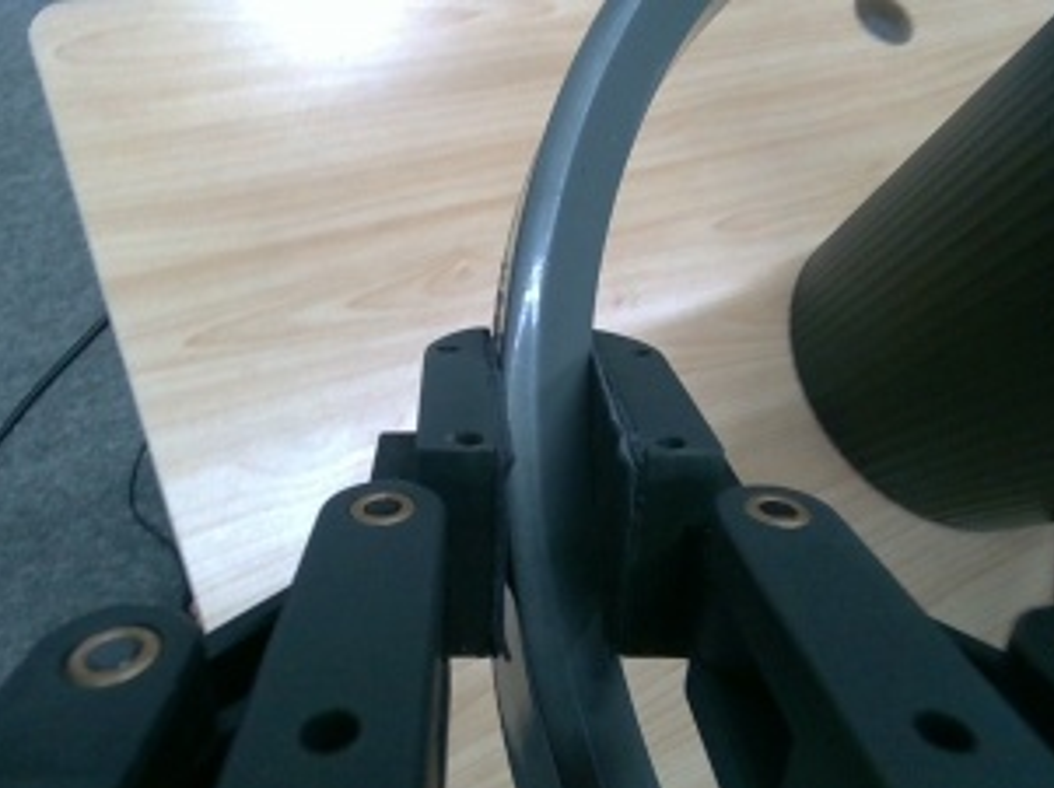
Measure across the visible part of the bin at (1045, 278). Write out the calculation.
Physical size ~ 21.2 cm
Edge pixels: (1013, 57), (1013, 523)
Apparent size = 523 - 57 = 466 px
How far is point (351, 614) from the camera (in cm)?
6.3
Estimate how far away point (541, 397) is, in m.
0.098
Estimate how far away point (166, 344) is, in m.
0.338
